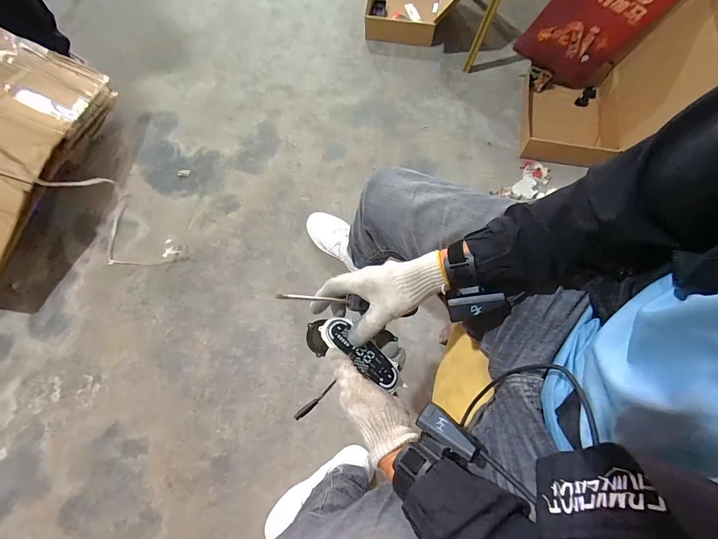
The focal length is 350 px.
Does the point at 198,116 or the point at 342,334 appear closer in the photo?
the point at 342,334

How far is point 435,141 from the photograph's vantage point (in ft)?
3.73

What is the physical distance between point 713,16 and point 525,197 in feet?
1.80

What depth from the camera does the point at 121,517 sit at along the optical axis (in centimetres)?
78.8

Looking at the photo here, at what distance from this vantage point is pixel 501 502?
1.044 feet

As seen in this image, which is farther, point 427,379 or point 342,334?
point 427,379

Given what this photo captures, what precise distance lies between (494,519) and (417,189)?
0.39 metres

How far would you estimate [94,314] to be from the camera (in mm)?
946

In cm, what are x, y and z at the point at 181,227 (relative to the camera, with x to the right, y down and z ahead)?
(-53.9, -12.9, 106.0)

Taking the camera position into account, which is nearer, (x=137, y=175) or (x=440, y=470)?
(x=440, y=470)

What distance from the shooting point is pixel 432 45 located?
123.8 cm

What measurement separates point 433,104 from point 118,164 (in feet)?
3.44

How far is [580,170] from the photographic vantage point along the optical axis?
106.2 centimetres

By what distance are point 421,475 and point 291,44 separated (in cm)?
140.3

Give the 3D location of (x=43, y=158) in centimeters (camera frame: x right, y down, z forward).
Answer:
(-80.1, -28.3, 88.5)

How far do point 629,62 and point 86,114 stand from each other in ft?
5.25

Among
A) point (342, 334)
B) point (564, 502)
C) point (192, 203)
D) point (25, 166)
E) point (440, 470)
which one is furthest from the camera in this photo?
point (192, 203)

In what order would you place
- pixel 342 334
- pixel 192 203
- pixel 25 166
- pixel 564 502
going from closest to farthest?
1. pixel 564 502
2. pixel 342 334
3. pixel 25 166
4. pixel 192 203

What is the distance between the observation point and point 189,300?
0.96 m

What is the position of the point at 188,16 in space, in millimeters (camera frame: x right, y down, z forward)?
(-583, -868, 1197)

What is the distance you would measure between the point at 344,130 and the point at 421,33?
0.44m

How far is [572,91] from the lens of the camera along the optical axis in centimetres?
115.9

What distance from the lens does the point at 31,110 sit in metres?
0.89
